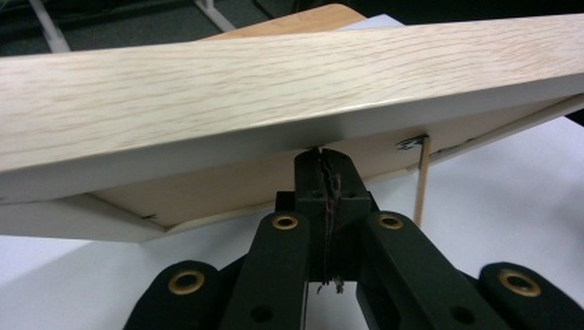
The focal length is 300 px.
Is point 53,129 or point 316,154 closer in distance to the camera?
point 53,129

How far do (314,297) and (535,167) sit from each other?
0.284 metres

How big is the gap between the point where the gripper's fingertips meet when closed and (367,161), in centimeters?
10.7

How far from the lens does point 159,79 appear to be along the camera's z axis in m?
0.071

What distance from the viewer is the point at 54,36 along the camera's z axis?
4.289ft

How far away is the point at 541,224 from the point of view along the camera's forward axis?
272 mm

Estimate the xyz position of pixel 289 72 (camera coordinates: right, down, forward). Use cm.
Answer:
(0.0, -2.4, 7.8)

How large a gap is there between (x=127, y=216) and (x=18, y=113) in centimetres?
10.6

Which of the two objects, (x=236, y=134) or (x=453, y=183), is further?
(x=453, y=183)

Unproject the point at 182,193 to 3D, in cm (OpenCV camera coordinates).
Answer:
(-5.8, 1.5, 15.9)

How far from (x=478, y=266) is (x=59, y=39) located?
1.724 m

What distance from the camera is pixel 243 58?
0.254ft

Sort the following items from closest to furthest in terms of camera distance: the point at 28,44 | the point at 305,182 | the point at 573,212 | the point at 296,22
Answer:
the point at 305,182 < the point at 573,212 < the point at 296,22 < the point at 28,44

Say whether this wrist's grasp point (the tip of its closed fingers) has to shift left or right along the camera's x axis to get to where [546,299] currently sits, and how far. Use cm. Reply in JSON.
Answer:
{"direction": "right", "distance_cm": 3.4}

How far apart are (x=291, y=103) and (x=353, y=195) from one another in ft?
0.098

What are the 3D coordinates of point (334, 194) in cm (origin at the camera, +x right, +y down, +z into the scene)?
(1.2, 0.9, 8.6)

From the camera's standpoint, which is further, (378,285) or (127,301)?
(127,301)

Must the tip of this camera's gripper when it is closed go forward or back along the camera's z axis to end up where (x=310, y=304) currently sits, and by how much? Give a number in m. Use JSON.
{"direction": "forward", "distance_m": 0.094}

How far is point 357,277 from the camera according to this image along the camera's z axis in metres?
0.084

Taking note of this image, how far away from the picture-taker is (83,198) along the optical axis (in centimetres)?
9.7

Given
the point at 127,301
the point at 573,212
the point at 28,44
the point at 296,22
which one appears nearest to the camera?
the point at 127,301

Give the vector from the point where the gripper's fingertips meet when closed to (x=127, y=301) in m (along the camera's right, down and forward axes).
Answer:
(-0.118, 0.084, 0.083)

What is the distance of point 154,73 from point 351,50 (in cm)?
5.4

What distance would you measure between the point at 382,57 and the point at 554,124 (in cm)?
41.3

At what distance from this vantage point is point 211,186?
6.33 inches

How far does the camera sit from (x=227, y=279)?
0.211 feet

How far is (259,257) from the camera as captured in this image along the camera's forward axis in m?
0.061
